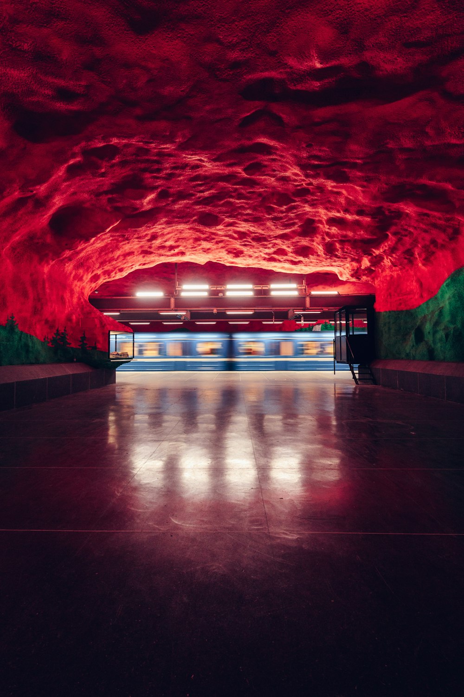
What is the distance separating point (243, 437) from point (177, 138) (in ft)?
12.7

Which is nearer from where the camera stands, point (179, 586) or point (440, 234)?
point (179, 586)

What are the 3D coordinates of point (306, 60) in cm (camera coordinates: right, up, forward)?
(73, 283, 304)

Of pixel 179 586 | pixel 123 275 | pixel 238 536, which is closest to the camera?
pixel 179 586

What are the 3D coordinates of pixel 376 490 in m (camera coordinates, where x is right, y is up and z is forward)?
(1.07, -1.05, 2.30)

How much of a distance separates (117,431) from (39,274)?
4.70 meters

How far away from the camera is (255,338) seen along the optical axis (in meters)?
16.8

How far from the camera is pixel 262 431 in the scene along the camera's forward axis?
400 cm

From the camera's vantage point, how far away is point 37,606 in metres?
1.27

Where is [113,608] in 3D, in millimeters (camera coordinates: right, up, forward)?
(-478, -1050, 1252)

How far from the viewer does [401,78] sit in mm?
3246

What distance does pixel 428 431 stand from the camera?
4.05 metres

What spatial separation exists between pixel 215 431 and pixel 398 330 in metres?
7.26

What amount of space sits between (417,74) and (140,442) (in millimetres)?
4918

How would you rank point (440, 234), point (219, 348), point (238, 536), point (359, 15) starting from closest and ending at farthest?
point (238, 536), point (359, 15), point (440, 234), point (219, 348)

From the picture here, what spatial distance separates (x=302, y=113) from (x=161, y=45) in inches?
66.0

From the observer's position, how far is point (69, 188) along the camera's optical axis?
493 centimetres

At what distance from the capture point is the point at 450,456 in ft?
10.0

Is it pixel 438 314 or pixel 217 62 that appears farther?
pixel 438 314

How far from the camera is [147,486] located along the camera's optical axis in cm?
236

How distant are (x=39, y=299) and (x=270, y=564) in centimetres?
730

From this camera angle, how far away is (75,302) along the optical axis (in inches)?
332

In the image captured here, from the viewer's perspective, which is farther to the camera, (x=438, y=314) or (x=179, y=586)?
(x=438, y=314)
